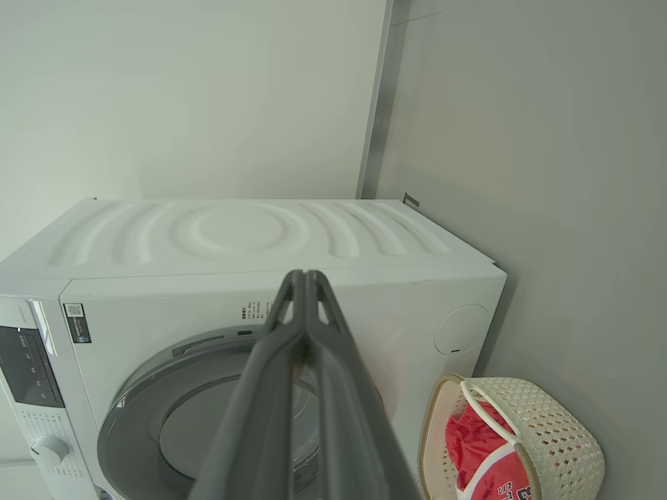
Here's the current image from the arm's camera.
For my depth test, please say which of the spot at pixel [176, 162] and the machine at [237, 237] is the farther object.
The spot at pixel [176, 162] is more distant.
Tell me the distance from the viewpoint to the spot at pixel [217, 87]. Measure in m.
0.724 m.
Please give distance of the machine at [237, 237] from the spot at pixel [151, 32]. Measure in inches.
Best guess: 19.4 in.
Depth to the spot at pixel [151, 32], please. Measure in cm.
Around 63.7 cm.
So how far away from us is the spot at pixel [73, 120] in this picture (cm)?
It's 66.1 cm away.
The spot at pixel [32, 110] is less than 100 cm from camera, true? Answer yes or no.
yes
